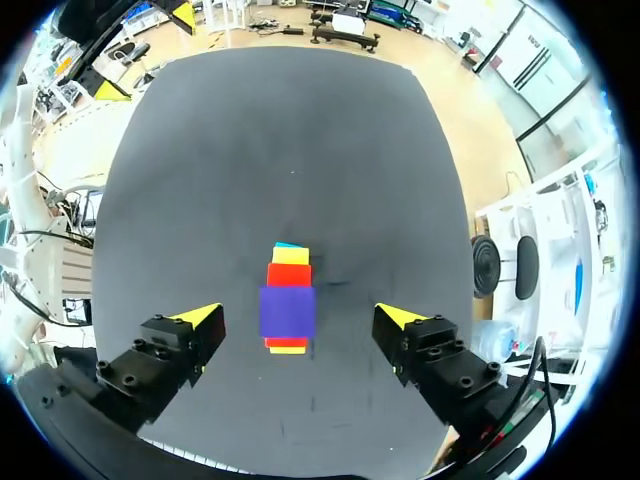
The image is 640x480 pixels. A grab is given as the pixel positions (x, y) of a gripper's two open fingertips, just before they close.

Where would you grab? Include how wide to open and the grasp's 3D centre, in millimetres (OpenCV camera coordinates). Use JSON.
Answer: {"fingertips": [[250, 297], [323, 297]], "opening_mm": 58, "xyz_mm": [-16, 51, 161]}

